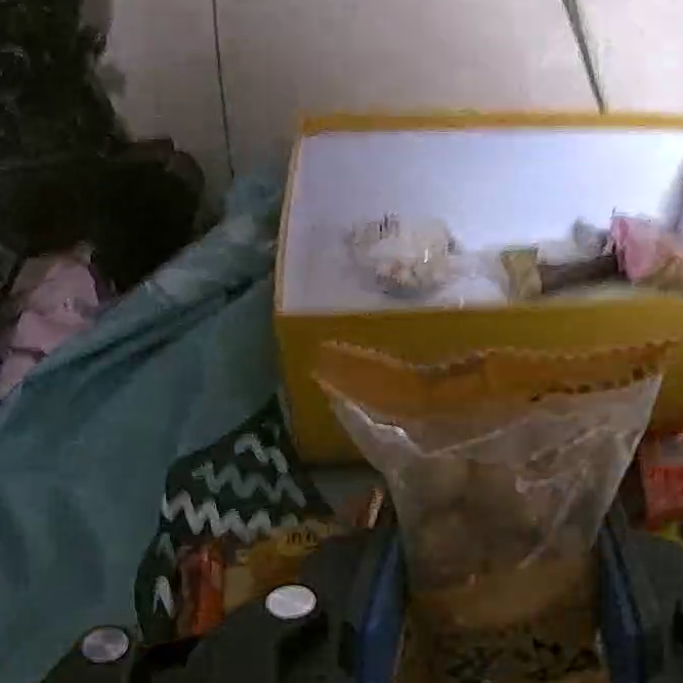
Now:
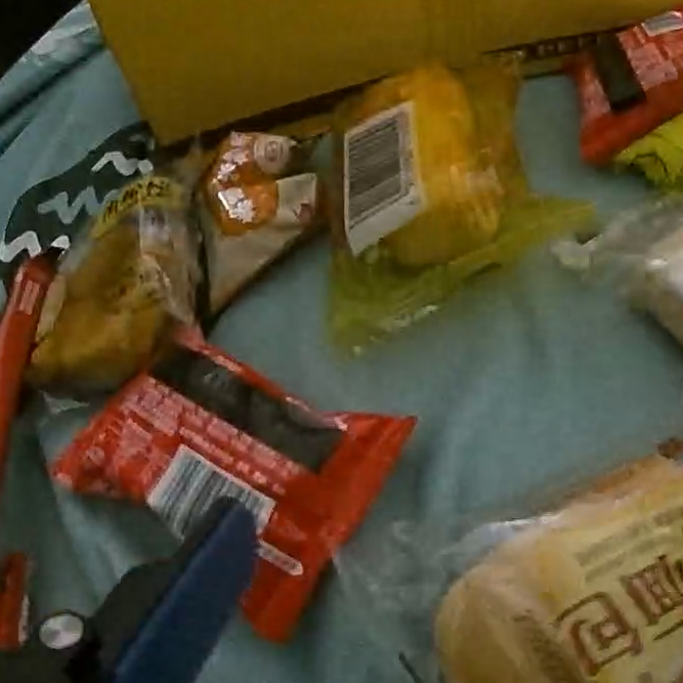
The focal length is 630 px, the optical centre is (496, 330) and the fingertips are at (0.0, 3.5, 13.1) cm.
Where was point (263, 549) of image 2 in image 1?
out of view
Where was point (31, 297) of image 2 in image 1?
[216, 575]
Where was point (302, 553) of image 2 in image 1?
out of view
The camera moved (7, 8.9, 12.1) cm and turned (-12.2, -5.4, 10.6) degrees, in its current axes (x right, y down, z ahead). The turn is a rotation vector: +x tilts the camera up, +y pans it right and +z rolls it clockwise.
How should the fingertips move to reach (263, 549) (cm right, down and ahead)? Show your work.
In image 1: out of view, so can't triangulate
Depth ~ 12.9 cm
Right of the camera ~ -5.2 cm
Down from the camera ~ 5.0 cm
Offset = (right, down, depth) - fingertips = (-5.2, 5.0, 12.9) - (0.0, 3.5, 13.1) = (-5.2, 1.5, -0.2) cm
Between the fingers? no
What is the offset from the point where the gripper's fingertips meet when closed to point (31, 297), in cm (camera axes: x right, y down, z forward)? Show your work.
In image 1: (216, 575)
Lens distortion: too large to triangulate
Depth ~ 16.9 cm
Right of the camera ~ -15.6 cm
Down from the camera ~ -1.1 cm
Offset = (right, down, depth) - fingertips = (-15.6, -1.1, 16.9) - (0.0, 3.5, 13.1) = (-15.6, -4.6, 3.8) cm
Between the fingers? no
